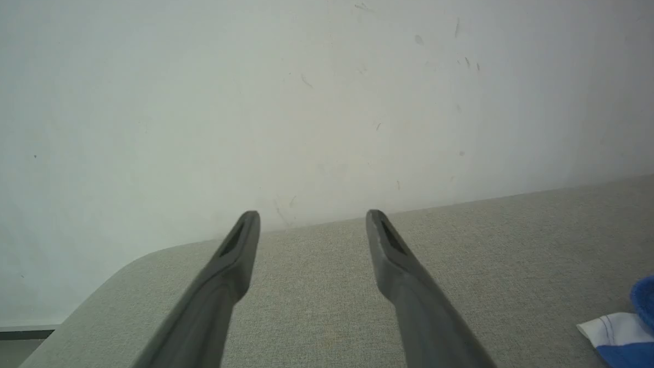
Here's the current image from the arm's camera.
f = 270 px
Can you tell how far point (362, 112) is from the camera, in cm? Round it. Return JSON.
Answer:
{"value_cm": 49}
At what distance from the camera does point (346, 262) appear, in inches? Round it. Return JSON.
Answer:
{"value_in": 13}
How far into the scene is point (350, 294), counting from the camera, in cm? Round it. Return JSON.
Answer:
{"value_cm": 28}
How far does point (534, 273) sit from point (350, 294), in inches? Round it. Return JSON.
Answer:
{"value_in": 7}
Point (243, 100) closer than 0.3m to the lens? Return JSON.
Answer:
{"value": false}
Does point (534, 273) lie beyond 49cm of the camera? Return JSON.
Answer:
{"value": false}
